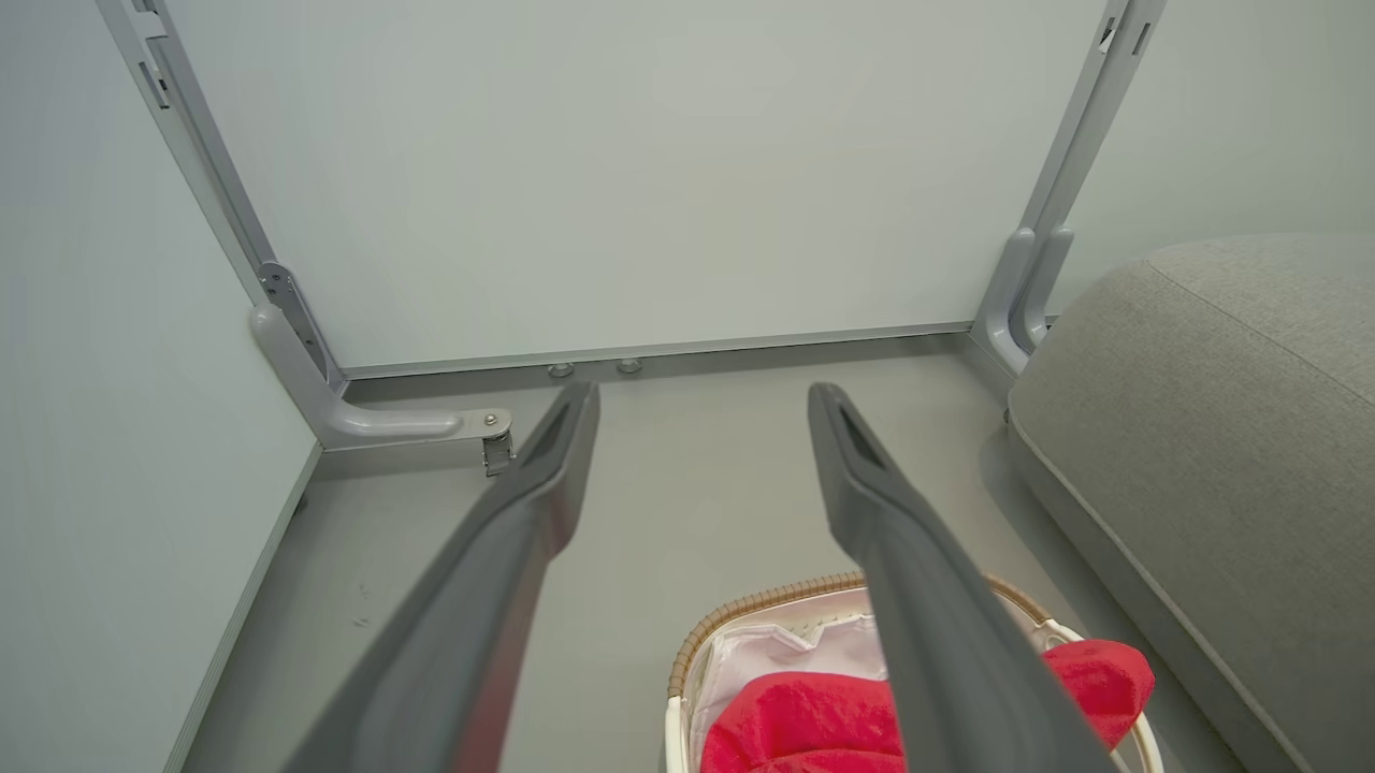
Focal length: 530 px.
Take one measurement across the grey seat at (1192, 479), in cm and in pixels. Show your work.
Physical span ≈ 40.2 cm
Edge pixels: (1192, 244), (1192, 696)
Apparent span = 696 − 244 = 452 px
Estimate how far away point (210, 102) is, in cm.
47.2
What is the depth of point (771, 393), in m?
0.79
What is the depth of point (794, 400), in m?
0.78
